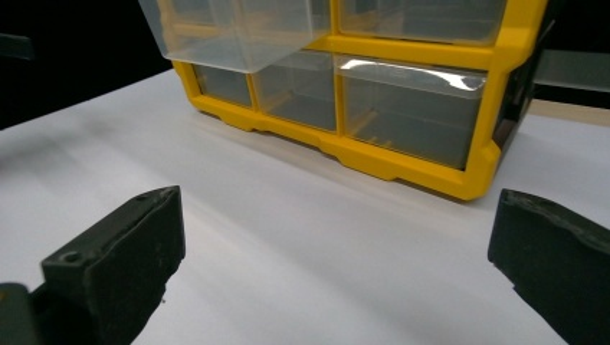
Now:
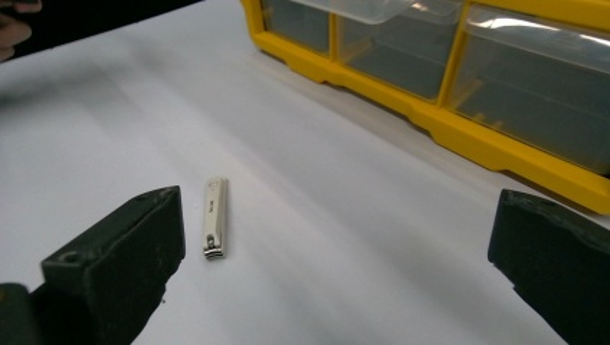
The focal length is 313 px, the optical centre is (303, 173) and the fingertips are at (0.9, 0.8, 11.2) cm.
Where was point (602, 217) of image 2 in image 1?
[471, 204]
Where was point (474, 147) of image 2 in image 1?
[371, 163]
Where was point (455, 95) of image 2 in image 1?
[351, 124]
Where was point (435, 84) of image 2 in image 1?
[332, 117]
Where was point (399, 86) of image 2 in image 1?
[308, 124]
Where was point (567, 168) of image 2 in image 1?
[436, 168]
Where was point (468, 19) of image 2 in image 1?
[336, 65]
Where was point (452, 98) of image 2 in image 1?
[349, 127]
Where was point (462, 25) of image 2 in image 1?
[335, 70]
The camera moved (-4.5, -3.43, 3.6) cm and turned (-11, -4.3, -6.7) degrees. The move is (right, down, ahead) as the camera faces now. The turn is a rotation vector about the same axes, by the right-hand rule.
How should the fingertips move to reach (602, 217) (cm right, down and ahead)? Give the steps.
In image 1: (471, 204)
Lens distortion: small
Without the rotation = (471, 204) rotated by (11, 4.3, 6.7) degrees = (500, 165)
Parallax in x = 500 - 602 = -102 px
Pixels from centre = 500 - 303 = 197 px
Depth = (focal length * move right - pixels from centre * move ahead) / parallax = (313 * (-4.5) - 197 * 3.6) / (-102) = (-1408.5 - 709.2) / (-102) = -2117.7 / (-102) = 20.8 cm
Right of the camera ≈ 20.0 cm
Down from the camera ≈ 3.0 cm
Offset = (right, down, depth) - fingertips = (20.0, 3.0, 20.8) - (0.9, 0.8, 11.2) = (19.1, 2.2, 9.6) cm
Between the fingers? no
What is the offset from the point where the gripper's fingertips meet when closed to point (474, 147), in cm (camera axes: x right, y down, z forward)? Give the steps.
In image 1: (371, 163)
Lens distortion: small
Without the rotation = (371, 163) rotated by (11, 4.3, 6.7) degrees = (402, 111)
Parallax in x = 402 - 474 = -72 px
Pixels from centre = 402 - 303 = 99 px
Depth = (focal length * move right - pixels from centre * move ahead) / parallax = (313 * (-4.5) - 99 * 3.6) / (-72) = (-1408.5 - 356.4) / (-72) = -1764.9 / (-72) = 24.5 cm
Right of the camera = (x - centre x) * depth / focal length = (474 - 303) * 24.5 / 313 = 13.4 cm
Down from the camera = (y - centre y) * depth / focal length = (147 - 173) * 24.5 / 313 = -2.0 cm
Offset = (right, down, depth) - fingertips = (13.4, -2.0, 24.5) - (0.9, 0.8, 11.2) = (12.5, -2.8, 13.3) cm
Between the fingers? no
